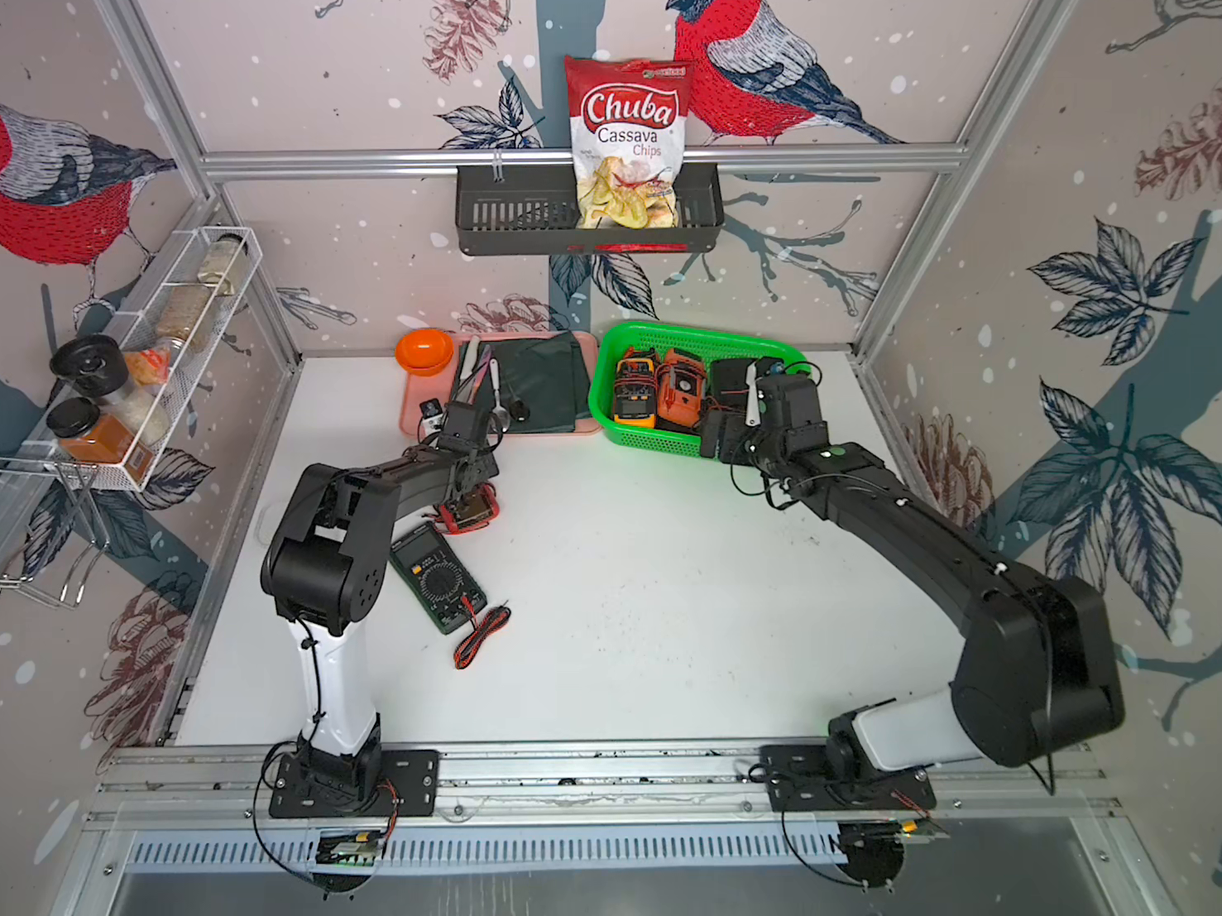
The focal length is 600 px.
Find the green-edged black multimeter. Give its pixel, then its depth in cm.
(443, 587), 88.4 cm
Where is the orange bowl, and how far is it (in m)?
(420, 352), 1.172 m
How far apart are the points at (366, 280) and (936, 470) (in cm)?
109.7
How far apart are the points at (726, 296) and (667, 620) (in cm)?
64.7
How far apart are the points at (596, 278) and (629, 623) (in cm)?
63.7
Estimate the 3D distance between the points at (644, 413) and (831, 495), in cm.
43.4
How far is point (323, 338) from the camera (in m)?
1.251
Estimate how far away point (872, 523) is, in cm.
56.4
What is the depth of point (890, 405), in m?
1.197
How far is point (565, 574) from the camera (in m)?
0.927
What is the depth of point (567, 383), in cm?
116.9
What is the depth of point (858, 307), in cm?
122.4
